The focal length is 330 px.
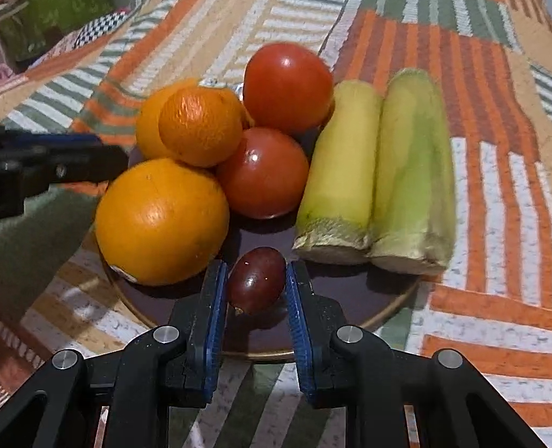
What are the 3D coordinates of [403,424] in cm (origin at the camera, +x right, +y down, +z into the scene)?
(2.5, 3.9, 5.2)

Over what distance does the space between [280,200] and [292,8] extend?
0.277 meters

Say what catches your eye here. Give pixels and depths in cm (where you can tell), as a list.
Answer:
- dark red grape [256,280]: 11.8 cm
- dark plate [338,292]

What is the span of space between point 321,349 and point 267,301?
0.045 meters

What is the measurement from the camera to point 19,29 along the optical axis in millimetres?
923

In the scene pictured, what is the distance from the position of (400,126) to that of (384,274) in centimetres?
6.5

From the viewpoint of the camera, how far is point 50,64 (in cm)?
34.0

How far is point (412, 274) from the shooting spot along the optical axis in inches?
5.06

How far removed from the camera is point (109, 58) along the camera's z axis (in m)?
0.344

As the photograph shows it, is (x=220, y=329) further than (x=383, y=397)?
Yes

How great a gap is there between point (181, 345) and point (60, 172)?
0.306 ft

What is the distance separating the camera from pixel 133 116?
254mm

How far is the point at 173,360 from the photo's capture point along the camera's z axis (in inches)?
2.88

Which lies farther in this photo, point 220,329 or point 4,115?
point 4,115

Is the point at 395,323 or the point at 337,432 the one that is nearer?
the point at 337,432

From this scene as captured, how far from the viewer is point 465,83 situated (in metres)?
0.234

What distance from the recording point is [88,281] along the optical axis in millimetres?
160

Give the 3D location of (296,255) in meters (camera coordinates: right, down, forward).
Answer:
(0.009, 0.014, 0.145)
